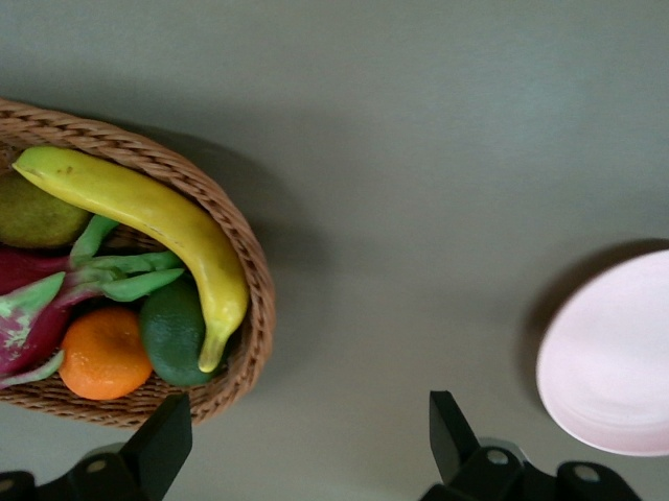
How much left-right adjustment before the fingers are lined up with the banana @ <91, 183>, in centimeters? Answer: left 15.2 centimeters
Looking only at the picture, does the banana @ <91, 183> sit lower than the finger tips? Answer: no
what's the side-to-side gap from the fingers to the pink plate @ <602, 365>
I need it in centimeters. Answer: right 24.6 centimeters
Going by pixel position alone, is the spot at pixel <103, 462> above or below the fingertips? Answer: below
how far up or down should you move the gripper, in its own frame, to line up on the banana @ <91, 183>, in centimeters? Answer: up 9.3 centimeters
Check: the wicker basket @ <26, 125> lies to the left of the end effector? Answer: yes
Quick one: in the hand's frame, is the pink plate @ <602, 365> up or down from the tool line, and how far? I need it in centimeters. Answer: down 6.2 centimeters
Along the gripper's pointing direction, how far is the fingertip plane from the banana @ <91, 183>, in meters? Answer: 0.117 meters
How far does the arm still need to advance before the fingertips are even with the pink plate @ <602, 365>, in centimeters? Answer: 18.1 centimeters
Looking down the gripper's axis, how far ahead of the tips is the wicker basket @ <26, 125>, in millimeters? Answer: 114 millimeters
